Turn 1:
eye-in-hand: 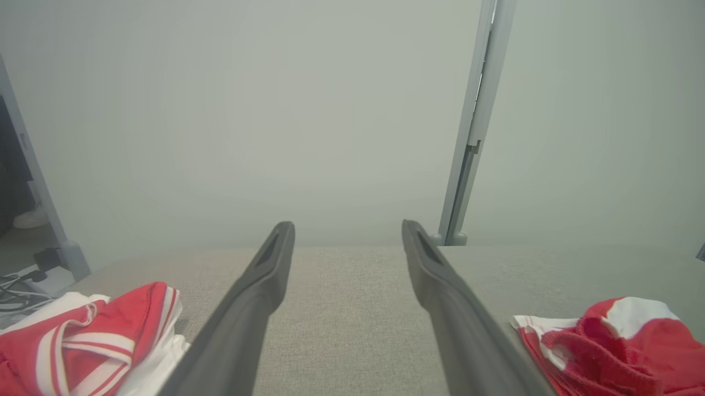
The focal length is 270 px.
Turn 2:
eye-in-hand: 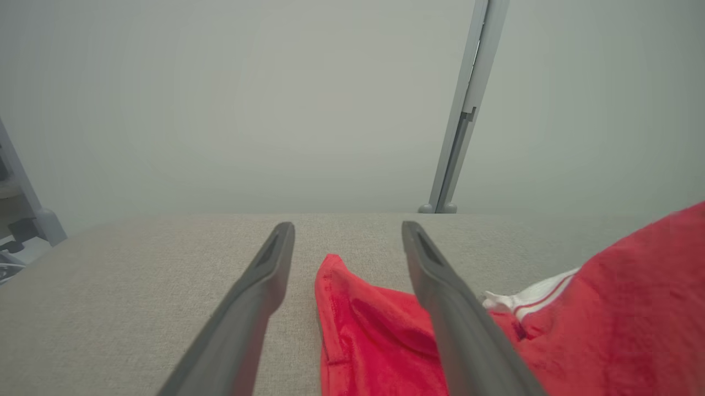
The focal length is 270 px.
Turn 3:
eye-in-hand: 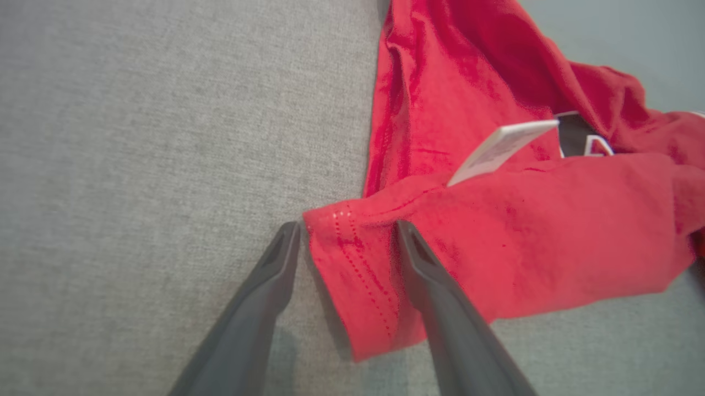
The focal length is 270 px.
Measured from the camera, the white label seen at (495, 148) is 3.8 in away.
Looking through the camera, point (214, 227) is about 3.9 in away.
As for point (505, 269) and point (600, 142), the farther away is point (600, 142).
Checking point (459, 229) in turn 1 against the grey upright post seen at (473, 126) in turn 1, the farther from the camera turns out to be point (459, 229) in turn 1.
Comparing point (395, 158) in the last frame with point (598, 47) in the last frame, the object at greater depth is point (598, 47) in the last frame.
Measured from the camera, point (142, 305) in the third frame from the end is 9.1 in away.
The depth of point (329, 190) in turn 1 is 27.0 in.
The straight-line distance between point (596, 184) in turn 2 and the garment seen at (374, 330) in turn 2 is 37.4 in.
